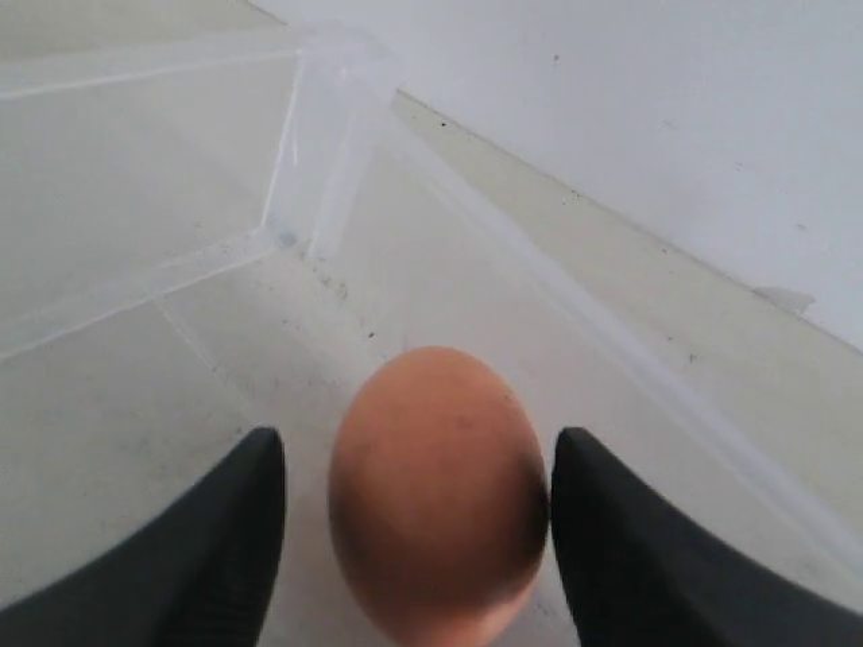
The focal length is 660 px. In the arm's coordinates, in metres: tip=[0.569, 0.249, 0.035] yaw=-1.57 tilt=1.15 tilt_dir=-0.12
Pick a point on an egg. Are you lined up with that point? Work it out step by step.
Egg: at (438, 512)
Where the gripper would land if lowered vertically: (426, 471)
Error right in the image ~ 0.001 m
Error up in the image ~ -0.010 m
Image right, in the arm's axes = (cos(yaw), sin(yaw)) = (cos(-1.57), sin(-1.57)) = (0.001, -1.000)
Image up, in the arm's axes = (-sin(yaw), cos(yaw)) = (1.000, 0.001)
Move = error right * image right + error up * image up = 0.001 * (0.001, -1.000) + (-0.010) * (1.000, 0.001) = (-0.010, -0.001) m
Goal = tip + move = (0.569, 0.249) + (-0.010, -0.001) = (0.559, 0.248) m
Length of the move = sqrt((-0.010)**2 + (-0.001)**2) = 0.010 m
Lined up (within 0.02 m)? 0.010 < 0.02, so yes
